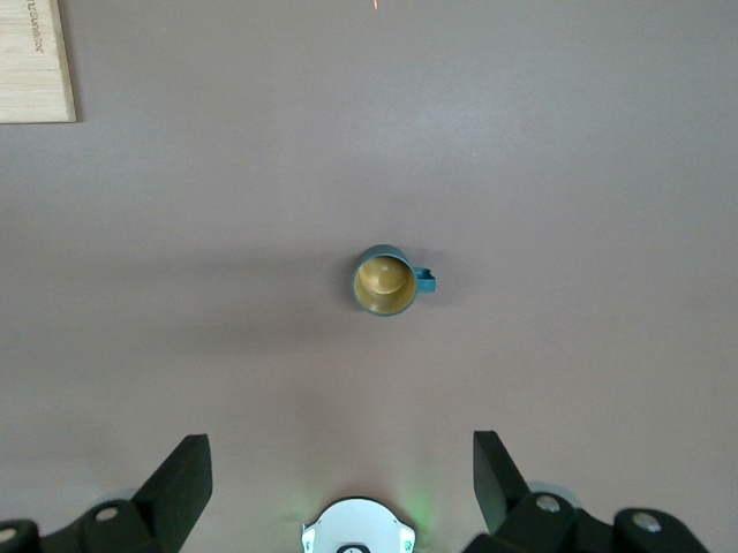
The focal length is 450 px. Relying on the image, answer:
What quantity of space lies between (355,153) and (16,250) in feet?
1.714

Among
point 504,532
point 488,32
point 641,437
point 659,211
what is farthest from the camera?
point 641,437

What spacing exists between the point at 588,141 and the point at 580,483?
0.532 metres

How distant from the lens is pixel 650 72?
573mm

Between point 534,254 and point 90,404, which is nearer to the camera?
point 534,254

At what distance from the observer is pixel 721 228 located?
616 mm

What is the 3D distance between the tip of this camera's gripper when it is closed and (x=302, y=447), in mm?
599

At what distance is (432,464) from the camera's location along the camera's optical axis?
71.5 centimetres

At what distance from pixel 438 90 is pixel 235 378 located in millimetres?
513

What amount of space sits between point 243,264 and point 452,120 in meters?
0.355

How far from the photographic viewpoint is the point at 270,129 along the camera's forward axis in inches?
23.81

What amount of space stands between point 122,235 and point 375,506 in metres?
0.579

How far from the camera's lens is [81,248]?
65.1 centimetres

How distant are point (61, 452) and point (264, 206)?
0.543 meters

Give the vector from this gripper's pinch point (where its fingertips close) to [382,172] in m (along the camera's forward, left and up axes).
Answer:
(0.450, -0.025, 0.206)

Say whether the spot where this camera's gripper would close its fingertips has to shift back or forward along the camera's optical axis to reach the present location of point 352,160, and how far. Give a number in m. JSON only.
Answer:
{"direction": "forward", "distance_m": 0.447}

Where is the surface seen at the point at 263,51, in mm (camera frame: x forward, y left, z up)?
(582, 142, 299)

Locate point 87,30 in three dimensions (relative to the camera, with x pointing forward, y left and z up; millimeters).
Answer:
(582, 375, 327)

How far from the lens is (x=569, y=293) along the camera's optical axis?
644mm

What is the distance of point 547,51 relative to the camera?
1.874 feet

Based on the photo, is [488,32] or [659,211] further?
[659,211]

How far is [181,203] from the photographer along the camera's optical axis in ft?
2.071

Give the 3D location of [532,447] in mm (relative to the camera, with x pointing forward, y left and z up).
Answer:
(703, -254, -268)

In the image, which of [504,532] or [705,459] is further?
[705,459]

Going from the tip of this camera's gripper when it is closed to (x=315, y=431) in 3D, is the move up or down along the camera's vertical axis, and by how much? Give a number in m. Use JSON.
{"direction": "down", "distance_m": 0.184}

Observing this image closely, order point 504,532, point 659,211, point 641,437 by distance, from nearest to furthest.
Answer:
point 504,532, point 659,211, point 641,437

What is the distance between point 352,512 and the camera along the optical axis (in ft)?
2.359
